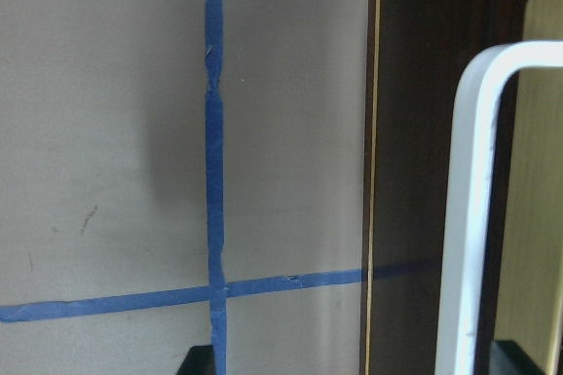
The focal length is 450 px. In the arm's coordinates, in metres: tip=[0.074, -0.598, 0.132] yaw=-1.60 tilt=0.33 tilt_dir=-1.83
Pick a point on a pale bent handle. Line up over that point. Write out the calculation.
Pale bent handle: at (485, 76)
Spot straight below the gripper: (265, 242)
Error right in the picture ~ 0.035 m
Error up in the picture ~ 0.093 m
Picture right, in the arm's axes = (cos(yaw), sin(yaw)) = (cos(-1.60), sin(-1.60)) = (-0.029, -1.000)
Picture up, in the arm's axes = (-sin(yaw), cos(yaw)) = (1.000, -0.029)
Move = error right * picture right + error up * picture up = 0.035 * (-0.029, -1.000) + 0.093 * (1.000, -0.029) = (0.092, -0.038) m
New position = tip + move = (0.074, -0.598) + (0.092, -0.038) = (0.166, -0.636) m
Length of the move = sqrt(0.092**2 + (-0.038)**2) = 0.100 m
Already lined up (within 0.02 m)? 0.100 >= 0.02, so no
